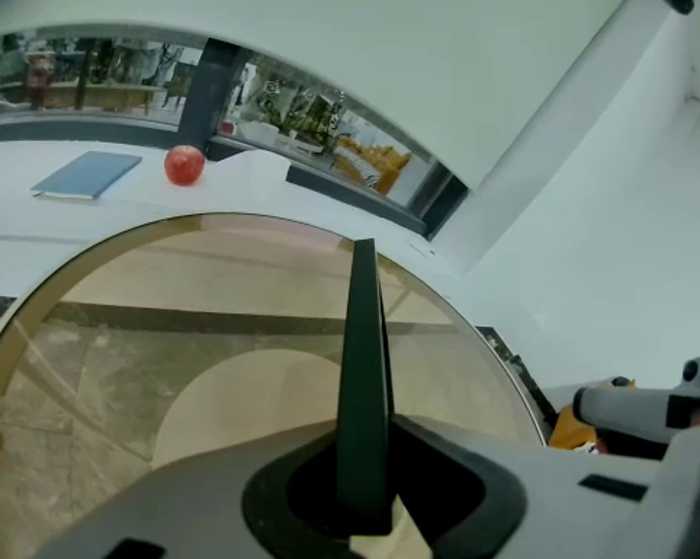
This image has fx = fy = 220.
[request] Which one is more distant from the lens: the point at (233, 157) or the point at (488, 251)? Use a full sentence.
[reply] Between the point at (233, 157) and the point at (488, 251), the more distant from the lens is the point at (488, 251).
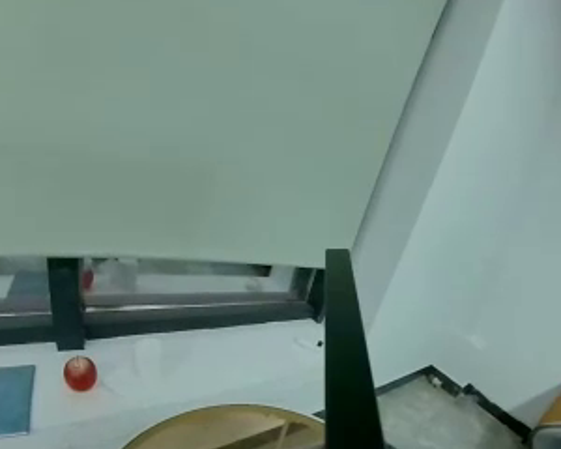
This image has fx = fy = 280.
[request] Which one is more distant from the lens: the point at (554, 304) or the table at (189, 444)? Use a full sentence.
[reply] Between the point at (554, 304) and the table at (189, 444), the more distant from the lens is the point at (554, 304).
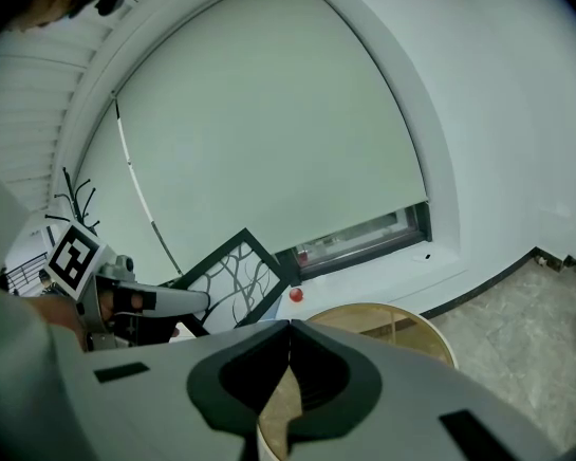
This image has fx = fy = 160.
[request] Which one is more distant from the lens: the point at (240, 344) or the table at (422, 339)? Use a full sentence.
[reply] Between the point at (240, 344) and the table at (422, 339), the more distant from the lens is the table at (422, 339).
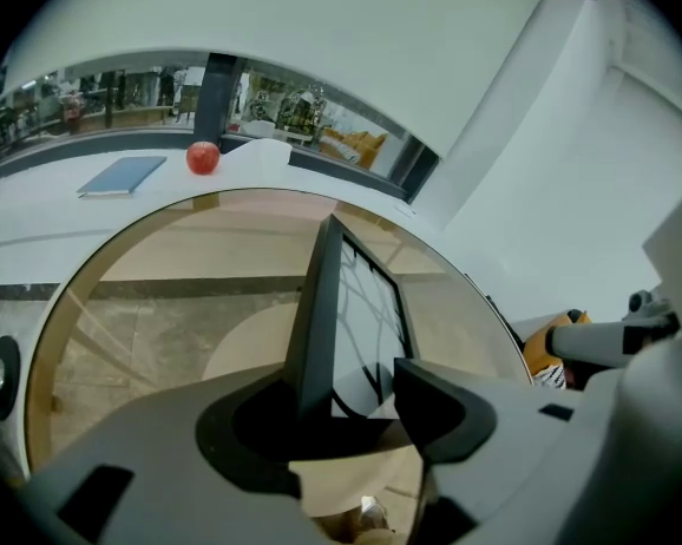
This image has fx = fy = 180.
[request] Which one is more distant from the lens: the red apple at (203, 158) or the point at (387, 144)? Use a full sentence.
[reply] Between the red apple at (203, 158) and the point at (387, 144), the more distant from the lens is the point at (387, 144).
